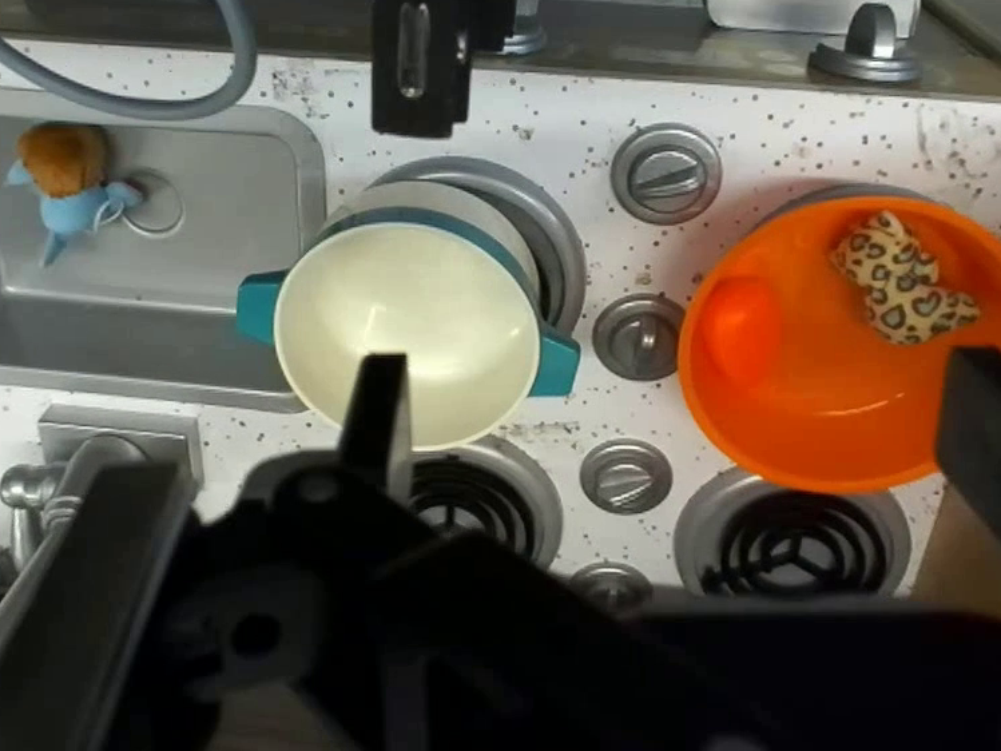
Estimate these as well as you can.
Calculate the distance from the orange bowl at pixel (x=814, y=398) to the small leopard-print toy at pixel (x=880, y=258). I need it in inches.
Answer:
Roughly 3.9 in.
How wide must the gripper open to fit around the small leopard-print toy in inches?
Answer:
I'd estimate 1.6 in.
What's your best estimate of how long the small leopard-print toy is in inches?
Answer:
I make the small leopard-print toy about 2.5 in.
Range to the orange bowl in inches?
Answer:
About 20.3 in from the camera.
